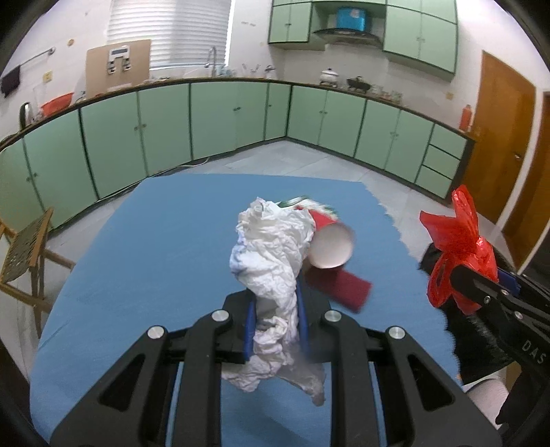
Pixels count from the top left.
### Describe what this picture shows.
Black grippers hold crumpled white and red plastic bags in a kitchen with pale green cabinets and a large blue table.

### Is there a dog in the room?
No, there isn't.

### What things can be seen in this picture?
A blue table with a few items on it, a crumpled white bag, a red crumpled bag, black grippers, green cabinets, a wooden stool and a wooden door.

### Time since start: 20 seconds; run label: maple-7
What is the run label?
maple-7

### What is the Euclidean distance between the spot at 318,91 and the blue table at 138,241, in meters? Reply in plain English.
The distance from the spot at 318,91 to the blue table at 138,241 is 2.44 meters.

